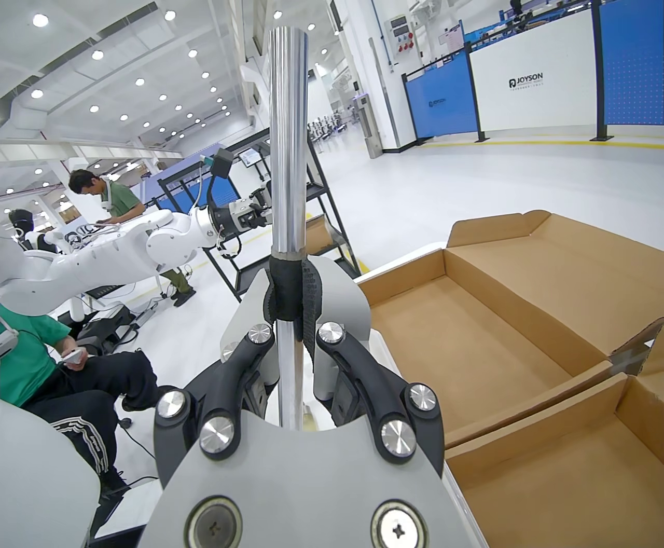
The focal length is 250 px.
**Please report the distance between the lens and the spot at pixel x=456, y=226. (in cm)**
49.7 centimeters

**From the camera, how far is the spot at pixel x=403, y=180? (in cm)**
302.3 centimeters

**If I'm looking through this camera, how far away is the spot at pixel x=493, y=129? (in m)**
2.867 meters

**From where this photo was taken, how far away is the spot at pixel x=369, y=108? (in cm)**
431.1 centimeters

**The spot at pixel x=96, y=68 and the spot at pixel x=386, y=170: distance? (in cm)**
456.1 centimeters

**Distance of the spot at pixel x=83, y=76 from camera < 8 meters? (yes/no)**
yes

